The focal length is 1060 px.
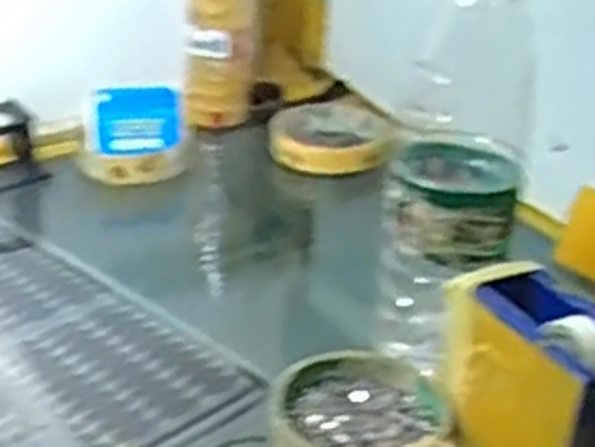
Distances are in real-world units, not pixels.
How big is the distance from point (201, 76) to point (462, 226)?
0.387 m

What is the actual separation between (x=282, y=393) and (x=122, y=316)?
5.14 inches

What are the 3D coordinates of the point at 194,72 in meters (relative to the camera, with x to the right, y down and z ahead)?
(-0.082, -0.120, 0.848)

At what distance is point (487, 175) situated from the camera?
1.824 feet

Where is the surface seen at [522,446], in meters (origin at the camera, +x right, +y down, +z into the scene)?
(0.100, 0.099, 0.474)

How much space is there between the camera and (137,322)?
593mm

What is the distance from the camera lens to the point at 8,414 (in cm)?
50.5

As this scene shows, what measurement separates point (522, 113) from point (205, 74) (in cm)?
25.3

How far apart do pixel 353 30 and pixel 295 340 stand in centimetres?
32.5

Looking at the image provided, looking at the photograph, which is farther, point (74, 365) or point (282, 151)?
point (282, 151)

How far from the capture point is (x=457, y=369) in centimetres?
50.6

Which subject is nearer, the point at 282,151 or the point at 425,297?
the point at 425,297

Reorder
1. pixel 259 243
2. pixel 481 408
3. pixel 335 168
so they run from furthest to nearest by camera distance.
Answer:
1. pixel 259 243
2. pixel 335 168
3. pixel 481 408

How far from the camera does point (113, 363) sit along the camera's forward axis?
0.557 metres

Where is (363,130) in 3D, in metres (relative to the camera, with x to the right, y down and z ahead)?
(0.051, -0.073, 0.841)

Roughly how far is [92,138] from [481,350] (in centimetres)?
37.9

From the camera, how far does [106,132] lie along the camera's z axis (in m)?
0.762

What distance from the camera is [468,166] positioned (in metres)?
0.563

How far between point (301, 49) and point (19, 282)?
0.417 meters

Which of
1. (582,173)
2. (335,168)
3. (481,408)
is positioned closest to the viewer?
(481,408)

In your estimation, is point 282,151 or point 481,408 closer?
point 481,408

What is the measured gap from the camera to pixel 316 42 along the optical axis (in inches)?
36.89

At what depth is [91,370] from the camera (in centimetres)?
54.9
